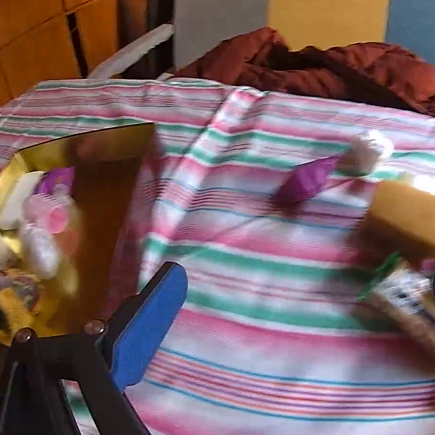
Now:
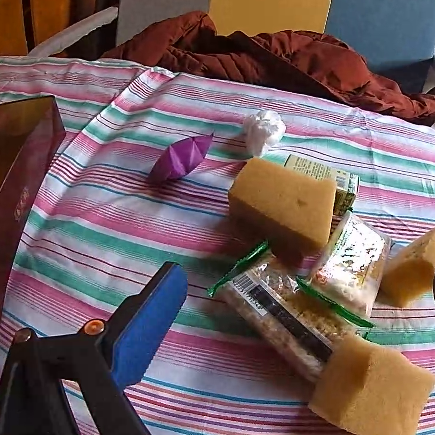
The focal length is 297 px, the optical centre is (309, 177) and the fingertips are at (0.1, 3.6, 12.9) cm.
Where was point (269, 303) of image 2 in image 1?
[410, 302]
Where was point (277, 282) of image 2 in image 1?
[412, 284]
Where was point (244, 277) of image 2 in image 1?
[386, 282]
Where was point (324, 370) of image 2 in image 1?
out of view
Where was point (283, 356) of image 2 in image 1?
[421, 344]
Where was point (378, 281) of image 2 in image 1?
out of view
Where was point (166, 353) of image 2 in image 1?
[324, 355]
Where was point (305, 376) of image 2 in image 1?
out of view
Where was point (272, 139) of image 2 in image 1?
[383, 157]
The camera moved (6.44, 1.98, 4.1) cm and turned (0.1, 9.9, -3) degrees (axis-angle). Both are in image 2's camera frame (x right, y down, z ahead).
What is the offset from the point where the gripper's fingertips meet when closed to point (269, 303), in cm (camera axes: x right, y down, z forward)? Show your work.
Same point in image 1: (410, 302)
Lens distortion: too large to triangulate
Depth by eye ≈ 18.0 cm
Right of the camera ≈ -2.6 cm
Down from the camera ≈ 8.2 cm
From the fingertips = (right, down, depth) - fingertips = (-2.6, 8.2, 18.0) - (0.1, 3.6, 12.9) = (-2.7, 4.6, 5.1) cm
Would the fingertips close on that exact spot? no
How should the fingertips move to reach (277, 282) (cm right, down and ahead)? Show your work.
Same point in image 1: (412, 284)
Lens distortion: too large to triangulate
Depth by eye ≈ 19.5 cm
Right of the camera ≈ -2.2 cm
Down from the camera ≈ 7.2 cm
From the fingertips = (right, down, depth) - fingertips = (-2.2, 7.2, 19.5) - (0.1, 3.6, 12.9) = (-2.3, 3.6, 6.6) cm
Would the fingertips close on that exact spot? no
